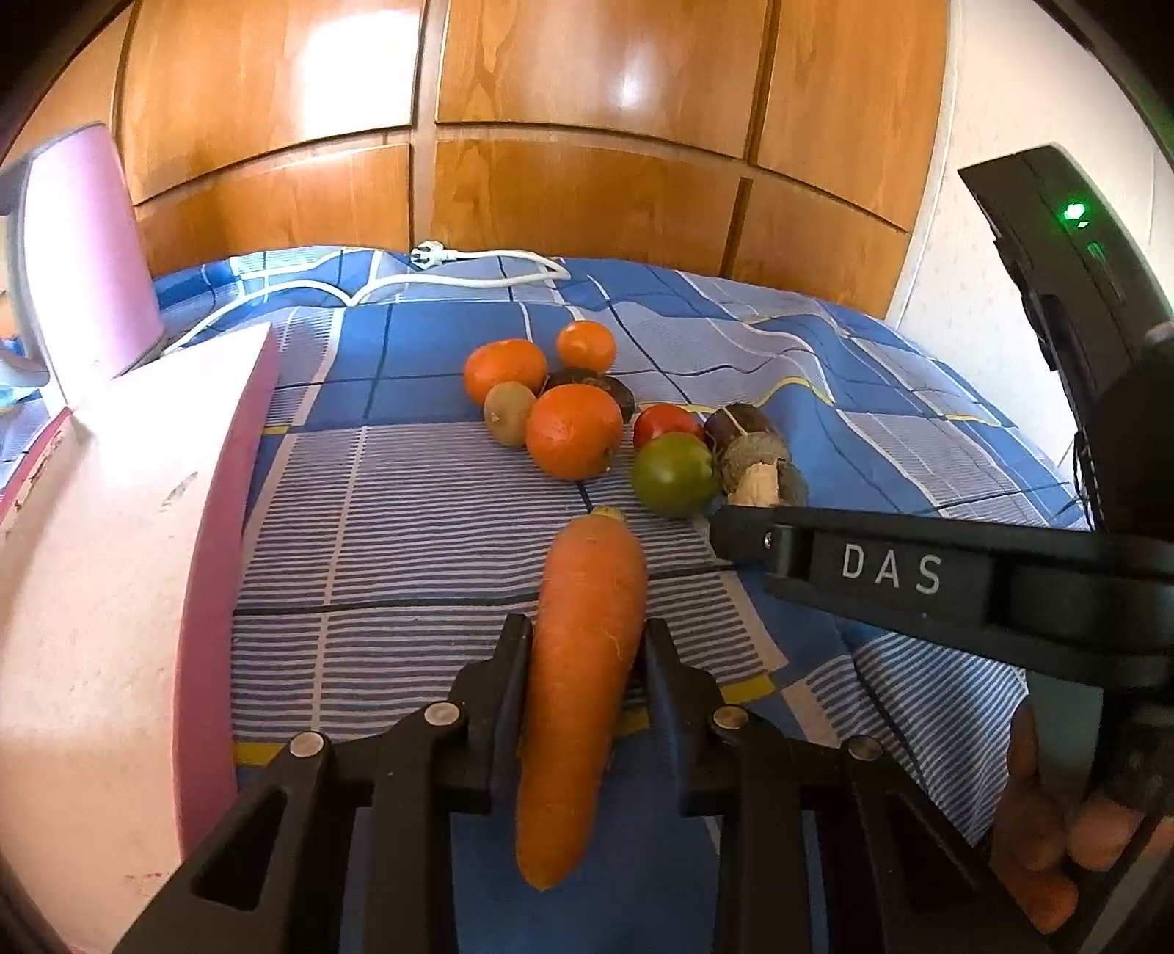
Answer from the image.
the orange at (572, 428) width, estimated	38 mm.
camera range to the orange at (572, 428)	168 mm.
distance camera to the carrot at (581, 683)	98 mm.
